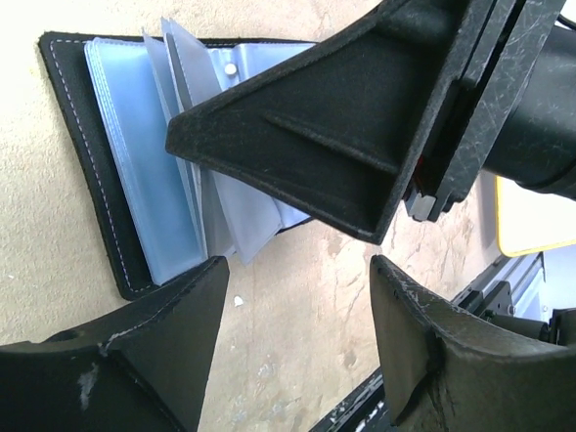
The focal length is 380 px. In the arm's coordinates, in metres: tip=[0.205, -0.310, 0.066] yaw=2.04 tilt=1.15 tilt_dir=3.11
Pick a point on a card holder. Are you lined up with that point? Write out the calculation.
Card holder: pixel (62, 50)
Spot straight below the gripper: (233, 260)
Offset right in the image ~ -0.072 m
Offset up in the image ~ 0.077 m
Image right, in the arm's axes = (cos(yaw), sin(yaw)) = (cos(2.04), sin(2.04)) = (-0.452, 0.892)
Image up, in the arm's axes = (-sin(yaw), cos(yaw)) = (-0.892, -0.452)
Move = offset right * image right + offset up * image up = -0.072 * (-0.452, 0.892) + 0.077 * (-0.892, -0.452) = (-0.036, -0.099) m
New position = tip + move = (0.205, -0.310) + (-0.036, -0.099) = (0.169, -0.409) m
Length of the move = sqrt((-0.036)**2 + (-0.099)**2) = 0.105 m
Lined up (within 0.02 m)? 0.105 >= 0.02, so no
